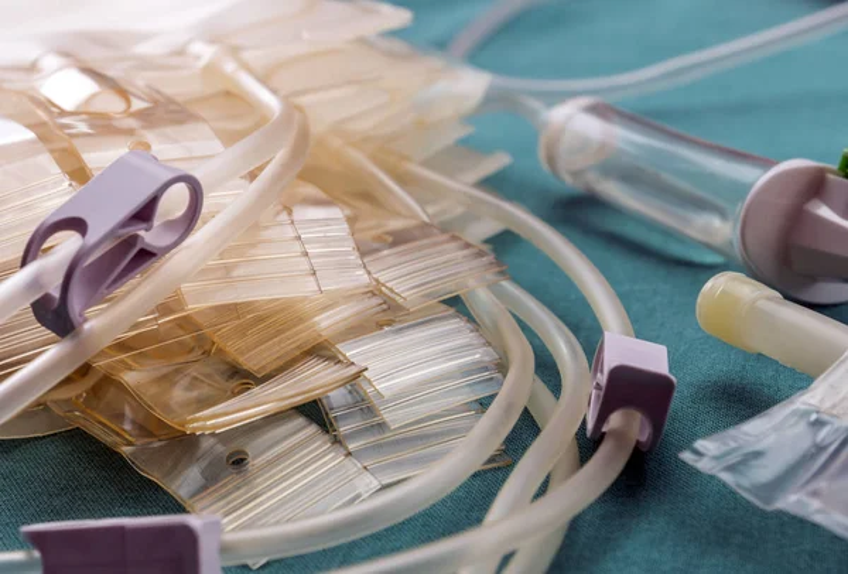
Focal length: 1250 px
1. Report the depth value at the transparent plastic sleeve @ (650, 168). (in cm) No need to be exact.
32 centimetres
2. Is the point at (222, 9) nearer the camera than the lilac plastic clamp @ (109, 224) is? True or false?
False
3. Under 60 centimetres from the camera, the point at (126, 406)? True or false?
True
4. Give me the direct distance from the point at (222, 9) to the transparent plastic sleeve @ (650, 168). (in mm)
127 millimetres
